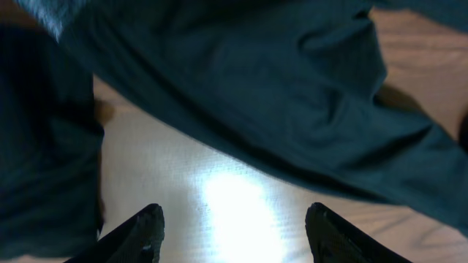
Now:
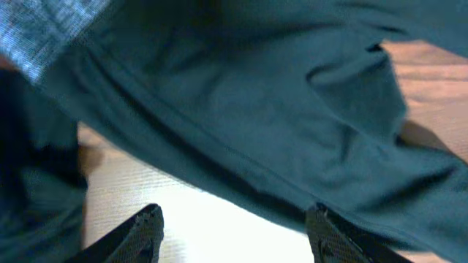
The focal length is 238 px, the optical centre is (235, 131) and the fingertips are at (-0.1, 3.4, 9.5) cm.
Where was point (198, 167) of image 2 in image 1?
[200, 123]
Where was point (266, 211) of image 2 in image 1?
[263, 165]
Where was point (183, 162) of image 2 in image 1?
[187, 118]
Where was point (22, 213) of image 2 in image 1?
[50, 154]
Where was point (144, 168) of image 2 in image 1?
[153, 121]
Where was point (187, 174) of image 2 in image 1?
[191, 129]
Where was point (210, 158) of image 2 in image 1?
[211, 116]
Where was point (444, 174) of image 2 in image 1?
[420, 134]
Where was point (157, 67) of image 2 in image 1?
[163, 29]
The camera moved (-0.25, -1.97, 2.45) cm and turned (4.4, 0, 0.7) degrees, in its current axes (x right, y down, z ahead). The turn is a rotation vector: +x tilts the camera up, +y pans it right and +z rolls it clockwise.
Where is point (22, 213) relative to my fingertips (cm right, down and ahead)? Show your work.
Match in image 1: (50, 154)
Lens distortion: small
Corrected for the turn = (50, 154) rotated by (-4.4, 0, -0.7) degrees = (48, 175)
Shift in y = 175 − 213 = -38 px
Pixels from centre = 175 − 131 = 44 px
Depth = (focal length × move down − pixels from centre × move ahead) ÷ shift = (238 × (-1.97) − 44 × 2.45) ÷ (-38) = (-468.86 − 107.8) ÷ (-38) = -576.66 ÷ (-38) = 15.2 cm
Right of the camera ≈ -13.8 cm
Down from the camera ≈ 5.3 cm
Offset = (right, down, depth) − fingertips = (-13.8, 5.3, 15.2) − (-0.1, 3.4, 9.5) = (-13.7, 1.9, 5.7) cm
Between the fingers? no
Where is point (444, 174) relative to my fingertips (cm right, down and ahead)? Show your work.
Match in image 1: (420, 134)
Lens distortion: small
Corrected for the turn = (420, 134) rotated by (-4.4, 0, -0.7) degrees = (421, 150)
Shift in y = 150 − 174 = -24 px
Pixels from centre = 150 − 131 = 19 px
Depth = (focal length × move down − pixels from centre × move ahead) ÷ shift = (238 × (-1.97) − 19 × 2.45) ÷ (-24) = (-468.86 − 46.55) ÷ (-24) = -515.41 ÷ (-24) = 21.5 cm
Right of the camera ≈ 19.2 cm
Down from the camera ≈ 3.9 cm
Offset = (right, down, depth) − fingertips = (19.2, 3.9, 21.5) − (-0.1, 3.4, 9.5) = (19.3, 0.5, 12.0) cm
Between the fingers? no
